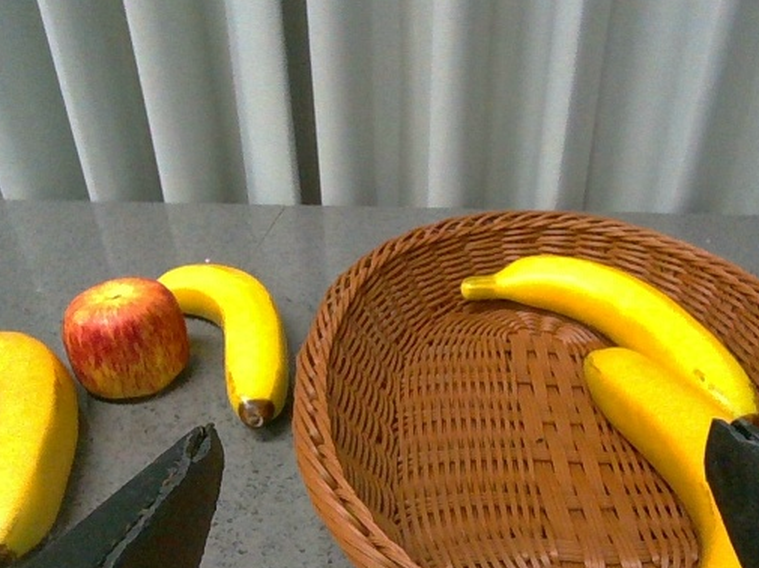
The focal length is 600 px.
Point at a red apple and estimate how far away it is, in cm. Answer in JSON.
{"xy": [123, 326], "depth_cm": 33.6}
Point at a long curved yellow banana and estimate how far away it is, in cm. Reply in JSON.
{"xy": [17, 477], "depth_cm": 26.0}
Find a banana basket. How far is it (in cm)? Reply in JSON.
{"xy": [465, 472], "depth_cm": 29.0}
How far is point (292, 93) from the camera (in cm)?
60.4
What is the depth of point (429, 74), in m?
0.587
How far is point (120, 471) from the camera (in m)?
0.307
